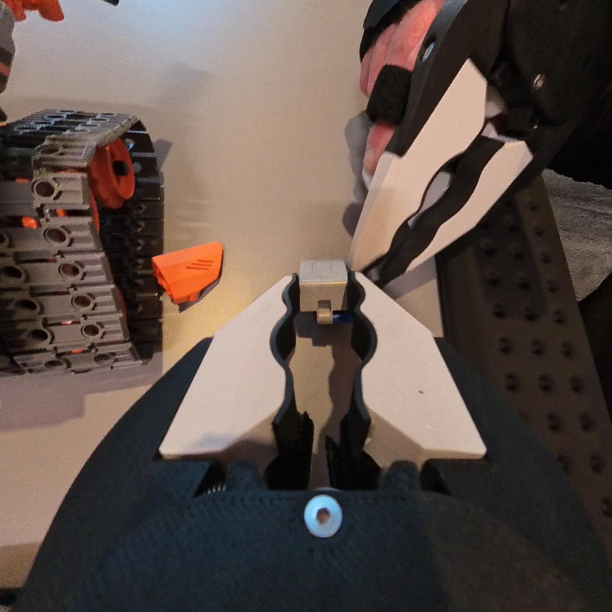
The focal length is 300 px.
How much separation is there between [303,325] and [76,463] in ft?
0.404

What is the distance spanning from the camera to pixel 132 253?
0.172m

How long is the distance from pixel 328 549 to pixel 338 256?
169mm

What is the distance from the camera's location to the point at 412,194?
0.451 feet

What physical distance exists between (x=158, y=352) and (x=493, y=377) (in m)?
0.184

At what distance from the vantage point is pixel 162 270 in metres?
0.160

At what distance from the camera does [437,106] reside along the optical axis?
0.118m

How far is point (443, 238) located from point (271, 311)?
10.8cm

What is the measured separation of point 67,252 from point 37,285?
15 millimetres

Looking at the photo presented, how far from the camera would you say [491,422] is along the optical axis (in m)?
0.065

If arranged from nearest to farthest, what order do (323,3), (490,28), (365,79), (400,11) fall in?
(490,28), (400,11), (365,79), (323,3)

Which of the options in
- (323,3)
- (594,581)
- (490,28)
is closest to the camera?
(594,581)

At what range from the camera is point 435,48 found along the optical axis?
4.22 inches

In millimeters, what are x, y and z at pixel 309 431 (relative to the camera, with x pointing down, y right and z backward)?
(67, 3, -163)

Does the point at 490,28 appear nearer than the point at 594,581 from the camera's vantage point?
No

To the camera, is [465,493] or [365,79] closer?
[465,493]

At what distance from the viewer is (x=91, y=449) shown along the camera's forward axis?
0.482 ft

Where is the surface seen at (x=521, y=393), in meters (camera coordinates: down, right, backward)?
(0.050, 0.124, -0.167)

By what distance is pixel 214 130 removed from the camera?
0.698ft

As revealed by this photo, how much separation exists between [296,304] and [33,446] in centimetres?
13.4

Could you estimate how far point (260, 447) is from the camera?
6.9cm

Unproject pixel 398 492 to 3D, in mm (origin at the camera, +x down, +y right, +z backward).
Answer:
(32, 16, -51)

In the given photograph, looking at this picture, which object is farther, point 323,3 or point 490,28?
point 323,3
